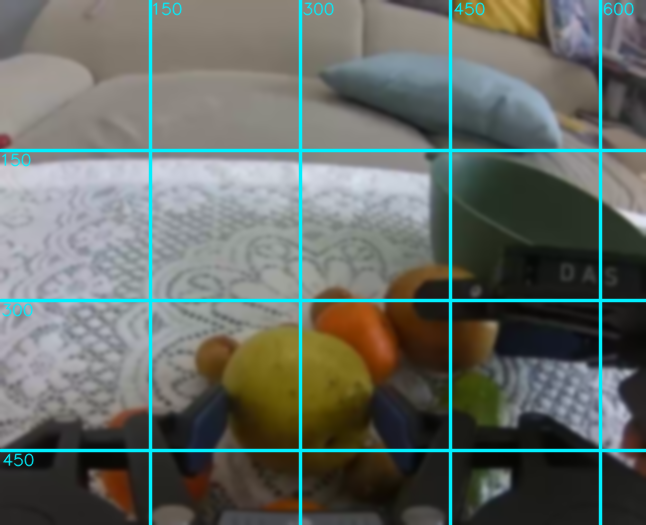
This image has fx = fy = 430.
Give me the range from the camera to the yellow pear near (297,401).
Its depth is about 5.8 inches.

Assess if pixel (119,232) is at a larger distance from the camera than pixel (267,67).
no

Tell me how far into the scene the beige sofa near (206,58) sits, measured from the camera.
40.8 inches or so.

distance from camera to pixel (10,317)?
Its depth is about 8.7 inches.

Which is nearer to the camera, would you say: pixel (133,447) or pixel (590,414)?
That's pixel (133,447).

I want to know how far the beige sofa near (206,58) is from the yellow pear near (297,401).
Approximately 44.1 inches.

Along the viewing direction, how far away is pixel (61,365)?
Its depth is about 8.0 inches.

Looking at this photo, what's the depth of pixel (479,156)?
That's 14.4 inches.

